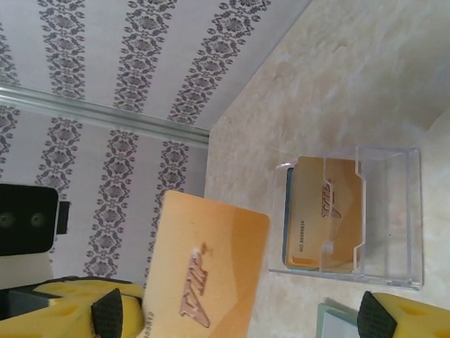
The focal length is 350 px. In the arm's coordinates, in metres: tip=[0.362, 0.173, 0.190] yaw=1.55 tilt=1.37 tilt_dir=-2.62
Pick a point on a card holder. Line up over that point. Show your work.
Card holder: pixel (390, 220)
Going straight down, the gripper lands: right of the image
Error right in the image ≈ -0.101 m
Error up in the image ≈ 0.098 m
Image right, in the arm's axes = (cos(yaw), sin(yaw)) = (cos(1.55), sin(1.55)) = (0.021, 1.000)
Image up, in the arm's axes = (-sin(yaw), cos(yaw)) = (-1.000, 0.021)
Move = error right × image right + error up × image up = -0.101 × (0.021, 1.000) + 0.098 × (-1.000, 0.021) = (-0.100, -0.099) m
Target = tip + move = (0.362, 0.173) + (-0.100, -0.099) = (0.262, 0.074) m
Length of the move = √((-0.100)² + (-0.099)²) = 0.141 m
Lined up before moving (within 0.02 m)? 0.141 ≥ 0.02, so no
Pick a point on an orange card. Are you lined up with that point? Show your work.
Orange card: pixel (202, 299)
Going straight down, the gripper lands: right of the image
Error right in the image ≈ -0.052 m
Error up in the image ≈ 0.014 m
Image right, in the arm's axes = (cos(yaw), sin(yaw)) = (cos(1.55), sin(1.55)) = (0.021, 1.000)
Image up, in the arm's axes = (-sin(yaw), cos(yaw)) = (-1.000, 0.021)
Move = error right × image right + error up × image up = -0.052 × (0.021, 1.000) + 0.014 × (-1.000, 0.021) = (-0.015, -0.052) m
Target = tip + move = (0.362, 0.173) + (-0.015, -0.052) = (0.347, 0.121) m
Length of the move = √((-0.015)² + (-0.052)²) = 0.054 m
Lined up (within 0.02 m)? 0.054 ≥ 0.02, so no
